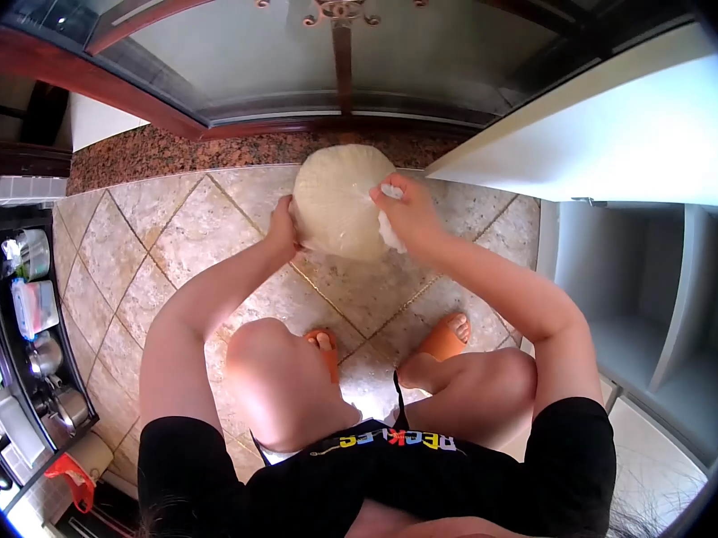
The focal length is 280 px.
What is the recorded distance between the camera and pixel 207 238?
0.635 metres

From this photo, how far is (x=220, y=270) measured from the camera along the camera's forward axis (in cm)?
33.5

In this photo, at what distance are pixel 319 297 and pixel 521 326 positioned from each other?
18.65 inches

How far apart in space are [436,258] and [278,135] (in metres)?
0.498

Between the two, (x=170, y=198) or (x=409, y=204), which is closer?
(x=409, y=204)

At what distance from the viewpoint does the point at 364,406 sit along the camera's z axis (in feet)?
2.410

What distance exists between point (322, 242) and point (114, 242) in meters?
0.739

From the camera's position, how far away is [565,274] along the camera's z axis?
0.541 metres

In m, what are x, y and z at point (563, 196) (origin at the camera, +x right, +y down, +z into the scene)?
(0.409, -0.141, 0.428)

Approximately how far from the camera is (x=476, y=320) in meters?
0.696

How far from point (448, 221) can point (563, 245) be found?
0.301 meters

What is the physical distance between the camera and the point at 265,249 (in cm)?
39.0

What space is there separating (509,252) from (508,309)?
448mm

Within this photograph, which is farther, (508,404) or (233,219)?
(233,219)

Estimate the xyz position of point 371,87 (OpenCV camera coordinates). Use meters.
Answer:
(0.030, -0.386, 0.500)

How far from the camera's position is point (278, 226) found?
421 millimetres

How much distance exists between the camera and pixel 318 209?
394 millimetres

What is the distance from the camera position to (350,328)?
2.238ft

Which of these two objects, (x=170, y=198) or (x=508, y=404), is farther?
(x=170, y=198)

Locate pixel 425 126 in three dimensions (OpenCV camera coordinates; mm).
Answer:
(158, -334, 576)

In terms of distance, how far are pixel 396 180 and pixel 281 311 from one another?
1.520ft
